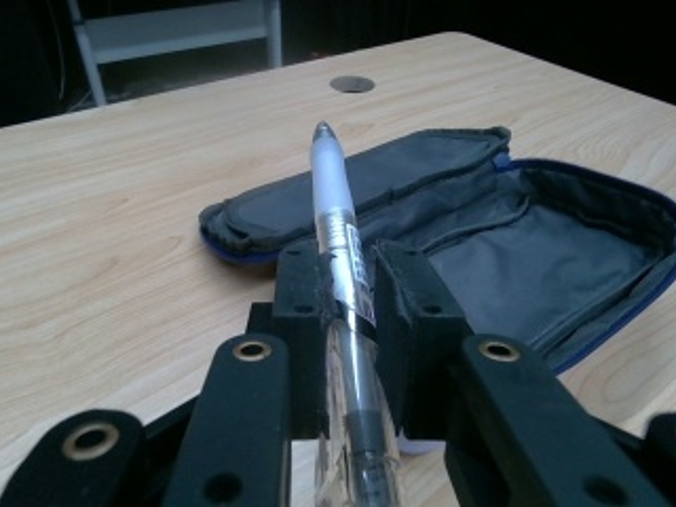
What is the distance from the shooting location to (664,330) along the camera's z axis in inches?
10.38

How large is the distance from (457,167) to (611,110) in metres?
0.284

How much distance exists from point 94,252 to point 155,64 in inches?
76.57

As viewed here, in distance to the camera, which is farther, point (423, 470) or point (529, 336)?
point (529, 336)

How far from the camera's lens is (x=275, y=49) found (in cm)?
182.5

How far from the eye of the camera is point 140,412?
0.672 ft

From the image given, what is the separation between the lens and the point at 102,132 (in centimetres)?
40.4

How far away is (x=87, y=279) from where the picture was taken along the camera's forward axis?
26.5cm

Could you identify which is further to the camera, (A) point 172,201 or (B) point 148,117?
(B) point 148,117

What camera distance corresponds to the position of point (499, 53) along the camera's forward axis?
60.2 cm

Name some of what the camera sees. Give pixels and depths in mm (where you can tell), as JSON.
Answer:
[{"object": "open case", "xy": [533, 241], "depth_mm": 298}, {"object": "pen", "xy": [334, 224]}]

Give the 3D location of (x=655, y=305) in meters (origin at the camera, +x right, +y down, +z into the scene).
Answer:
(0.183, 0.030, 0.278)

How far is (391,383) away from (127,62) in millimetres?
2110

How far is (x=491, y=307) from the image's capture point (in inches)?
9.94

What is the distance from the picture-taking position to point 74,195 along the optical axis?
1.076 feet

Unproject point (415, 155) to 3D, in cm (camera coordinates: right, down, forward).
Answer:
(5.4, -7.1, 33.4)

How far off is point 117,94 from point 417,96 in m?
1.743

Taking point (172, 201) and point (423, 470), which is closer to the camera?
point (423, 470)
